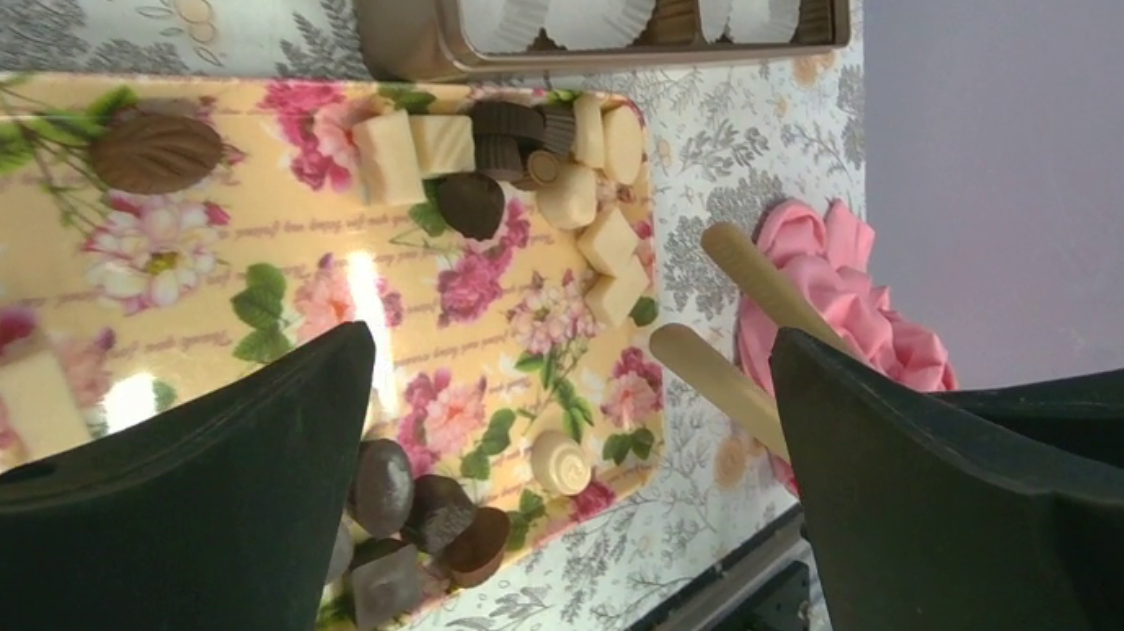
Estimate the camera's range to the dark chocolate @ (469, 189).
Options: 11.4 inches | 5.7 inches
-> 11.4 inches
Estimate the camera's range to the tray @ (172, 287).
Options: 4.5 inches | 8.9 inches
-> 8.9 inches
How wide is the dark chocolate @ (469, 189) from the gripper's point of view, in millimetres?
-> 27 millimetres
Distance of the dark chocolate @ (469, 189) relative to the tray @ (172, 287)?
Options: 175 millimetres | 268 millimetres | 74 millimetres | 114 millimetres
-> 114 millimetres
